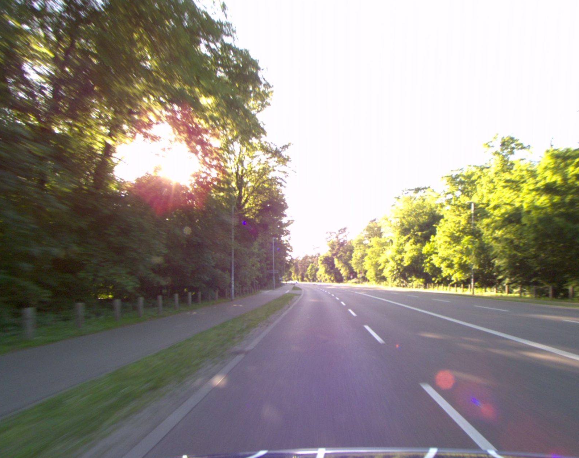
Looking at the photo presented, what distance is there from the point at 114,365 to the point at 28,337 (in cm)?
316

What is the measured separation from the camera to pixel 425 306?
639 inches

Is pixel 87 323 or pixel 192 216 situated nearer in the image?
pixel 87 323

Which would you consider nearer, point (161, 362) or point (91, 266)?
point (161, 362)

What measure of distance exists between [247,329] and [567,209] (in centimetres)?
1862

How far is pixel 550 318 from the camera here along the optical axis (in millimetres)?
10475

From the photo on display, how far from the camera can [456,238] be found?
99.8ft

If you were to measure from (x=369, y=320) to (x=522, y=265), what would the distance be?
57.1 ft

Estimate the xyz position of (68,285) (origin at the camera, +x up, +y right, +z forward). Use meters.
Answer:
(-2.05, -7.65, 12.21)

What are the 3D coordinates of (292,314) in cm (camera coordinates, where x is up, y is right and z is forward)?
(-415, 15, 1562)

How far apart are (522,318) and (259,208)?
23086 millimetres

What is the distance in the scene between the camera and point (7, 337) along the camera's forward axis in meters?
9.23

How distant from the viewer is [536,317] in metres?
10.9

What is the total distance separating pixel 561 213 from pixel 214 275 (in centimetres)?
2000

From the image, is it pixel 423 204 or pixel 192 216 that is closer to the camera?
pixel 192 216

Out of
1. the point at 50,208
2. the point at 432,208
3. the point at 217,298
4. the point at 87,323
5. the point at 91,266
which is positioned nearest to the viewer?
the point at 50,208

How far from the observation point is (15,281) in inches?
444

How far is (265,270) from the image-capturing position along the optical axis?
51.0 metres

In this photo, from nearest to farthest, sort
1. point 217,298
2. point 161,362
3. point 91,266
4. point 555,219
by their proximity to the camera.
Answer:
1. point 161,362
2. point 91,266
3. point 555,219
4. point 217,298

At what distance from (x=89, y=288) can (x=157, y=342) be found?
179 inches

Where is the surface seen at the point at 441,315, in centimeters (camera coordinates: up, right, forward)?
(-347, 613, 1236)

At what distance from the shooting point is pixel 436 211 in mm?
47619

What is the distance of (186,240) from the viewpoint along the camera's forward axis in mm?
18799
